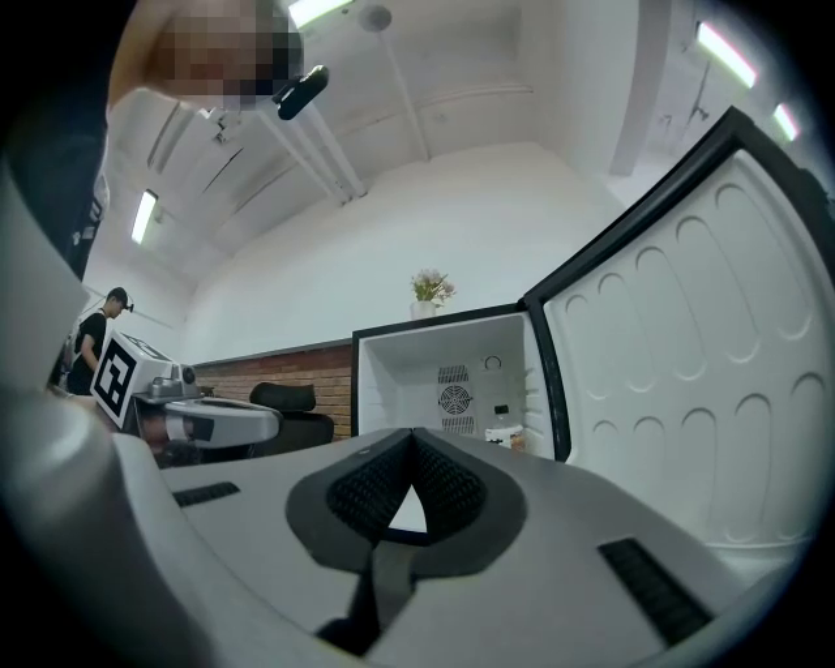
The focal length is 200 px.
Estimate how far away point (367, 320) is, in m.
1.14
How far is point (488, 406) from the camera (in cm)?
52.4
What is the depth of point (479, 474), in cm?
6.1
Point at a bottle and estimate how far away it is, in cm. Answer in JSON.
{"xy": [509, 435], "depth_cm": 35.9}
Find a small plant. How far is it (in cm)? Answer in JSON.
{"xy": [431, 286], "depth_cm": 68.4}
